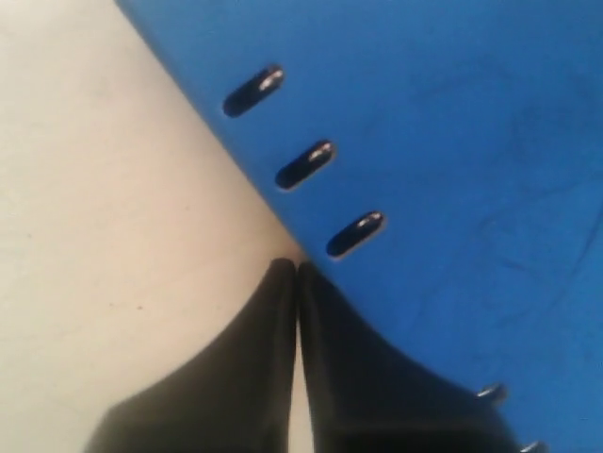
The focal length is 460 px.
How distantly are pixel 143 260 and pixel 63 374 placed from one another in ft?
0.123

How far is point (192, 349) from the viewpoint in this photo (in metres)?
0.128

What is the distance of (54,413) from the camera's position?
0.418ft

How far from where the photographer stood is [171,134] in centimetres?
12.1

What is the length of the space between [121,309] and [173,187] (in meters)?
0.035

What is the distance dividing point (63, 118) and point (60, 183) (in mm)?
17

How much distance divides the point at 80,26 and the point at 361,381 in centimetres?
10.7

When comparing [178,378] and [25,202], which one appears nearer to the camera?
[178,378]

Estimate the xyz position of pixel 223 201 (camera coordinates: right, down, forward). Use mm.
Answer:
(-20, -1, 124)

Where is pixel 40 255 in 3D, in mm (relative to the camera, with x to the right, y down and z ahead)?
(-67, 13, 122)

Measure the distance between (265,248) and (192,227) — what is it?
0.020 meters

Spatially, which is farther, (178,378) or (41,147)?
(41,147)

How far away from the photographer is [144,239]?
4.85 inches

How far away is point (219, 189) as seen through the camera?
12.4 centimetres

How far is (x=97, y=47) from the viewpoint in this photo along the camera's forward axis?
0.388 feet

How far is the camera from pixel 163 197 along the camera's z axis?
0.123 m

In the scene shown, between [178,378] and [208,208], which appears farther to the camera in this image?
[208,208]

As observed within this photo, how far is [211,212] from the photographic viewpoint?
0.407 feet

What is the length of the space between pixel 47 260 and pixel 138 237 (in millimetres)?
24

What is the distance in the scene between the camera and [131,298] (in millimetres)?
124

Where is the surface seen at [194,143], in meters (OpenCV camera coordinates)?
(-0.028, -0.016, 0.122)
